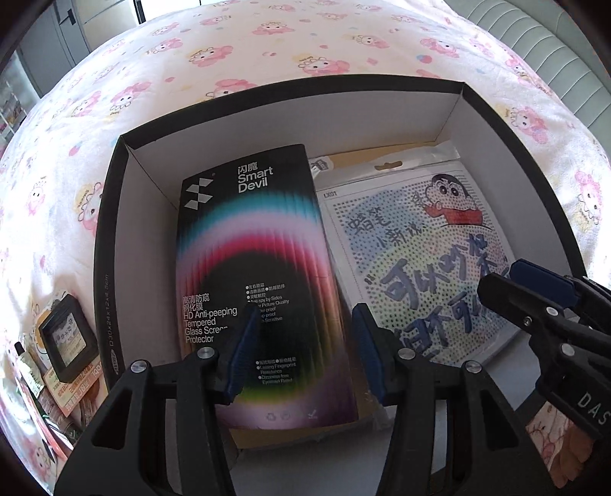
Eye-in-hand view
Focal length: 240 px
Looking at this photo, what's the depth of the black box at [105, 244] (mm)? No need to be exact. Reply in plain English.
The distance between the lens and the black box at [105, 244] is 91 millimeters.
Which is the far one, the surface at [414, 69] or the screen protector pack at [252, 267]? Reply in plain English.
Out of the surface at [414, 69] and the screen protector pack at [252, 267], the one further from the camera is the surface at [414, 69].
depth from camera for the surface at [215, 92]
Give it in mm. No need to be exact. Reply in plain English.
The estimated depth of the surface at [215, 92] from the camera is 252 millimeters.
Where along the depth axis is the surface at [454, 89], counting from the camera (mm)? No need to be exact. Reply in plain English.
The surface at [454, 89] lies at roughly 149 millimeters from the camera.
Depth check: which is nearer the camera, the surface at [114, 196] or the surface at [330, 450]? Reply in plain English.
When the surface at [114, 196] and the surface at [330, 450] are compared by distance to the camera, the closer is the surface at [114, 196].
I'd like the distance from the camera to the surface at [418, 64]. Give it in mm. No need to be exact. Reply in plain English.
Measured from the camera, the surface at [418, 64] is 295 millimeters away.
